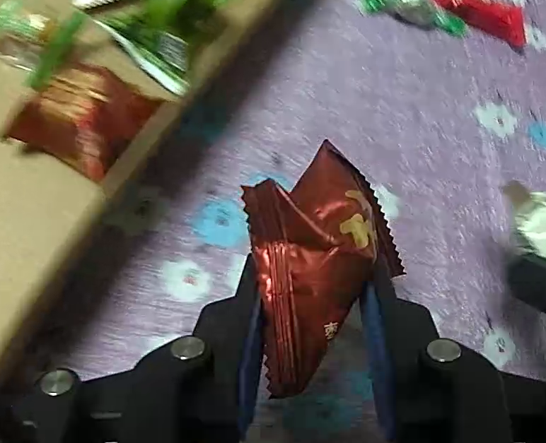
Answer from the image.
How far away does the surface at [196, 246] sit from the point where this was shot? Around 163 mm.
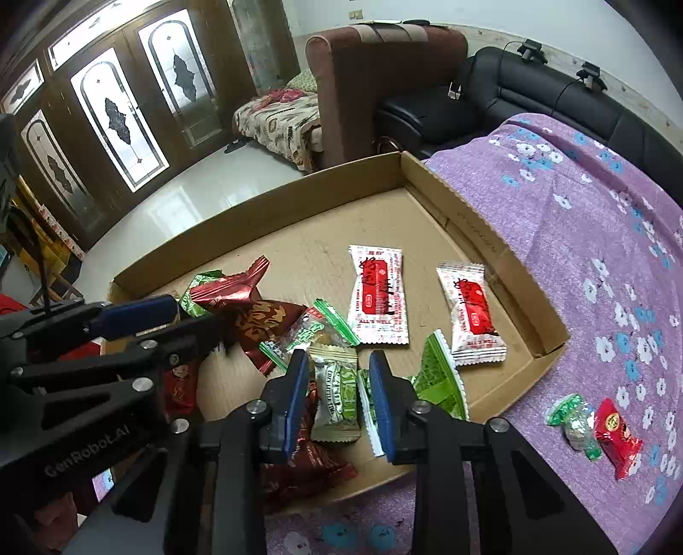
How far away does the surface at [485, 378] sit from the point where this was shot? Around 139 mm.
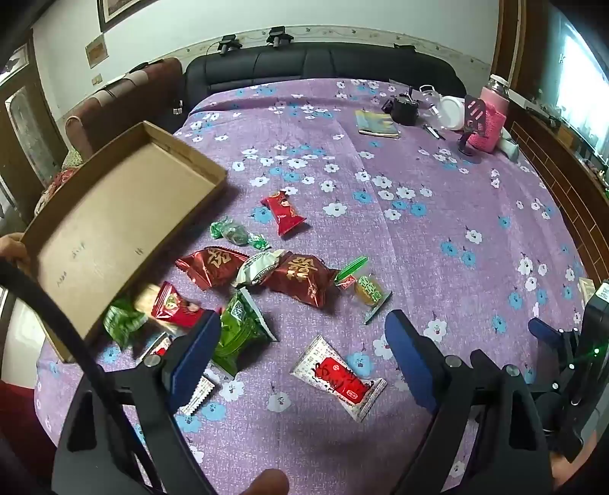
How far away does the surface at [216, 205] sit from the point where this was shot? Around 285 mm.
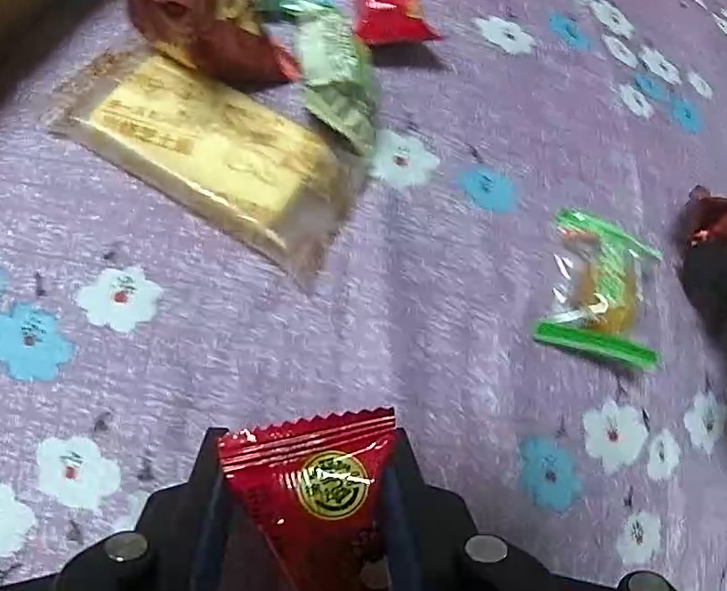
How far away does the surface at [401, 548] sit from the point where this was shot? Around 84 mm.
